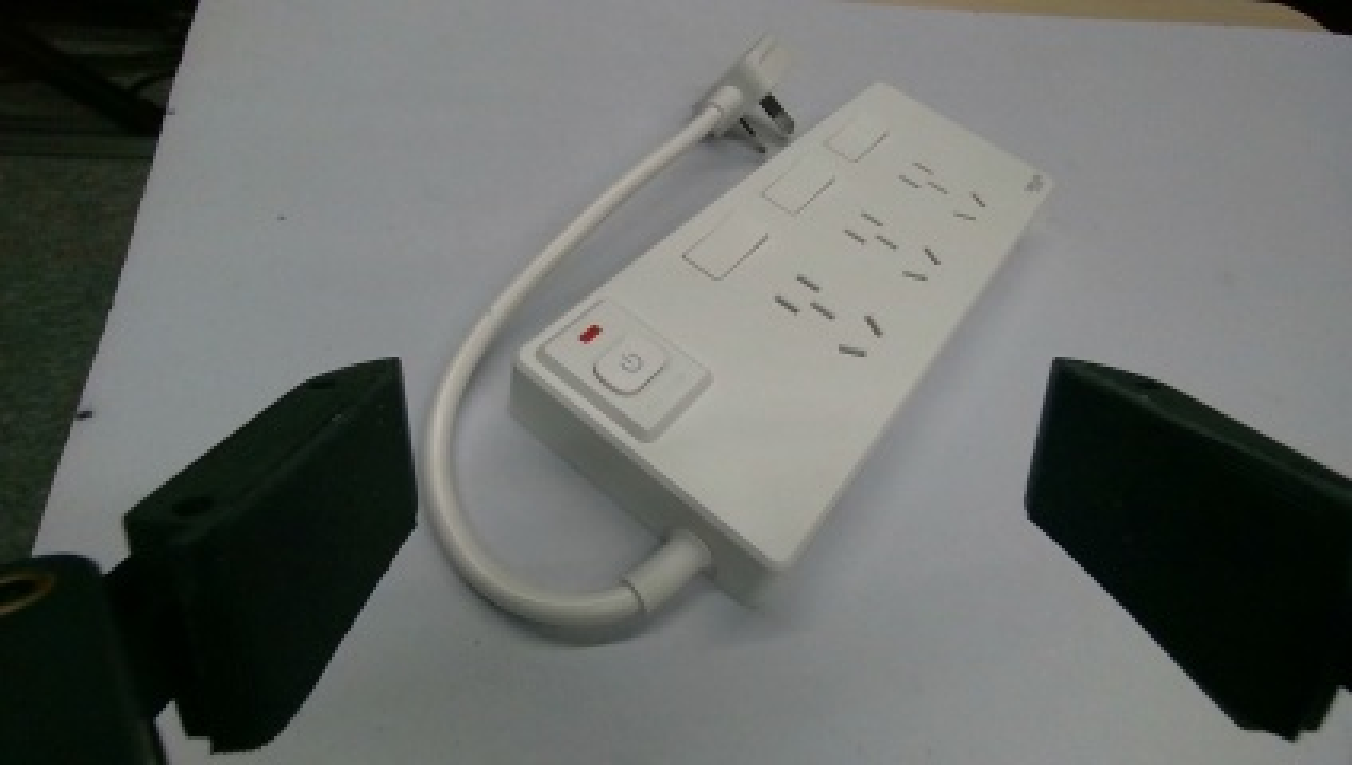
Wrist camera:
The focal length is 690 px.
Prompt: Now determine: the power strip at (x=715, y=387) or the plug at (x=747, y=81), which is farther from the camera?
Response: plug

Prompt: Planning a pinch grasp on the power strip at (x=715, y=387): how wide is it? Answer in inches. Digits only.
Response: 3.3

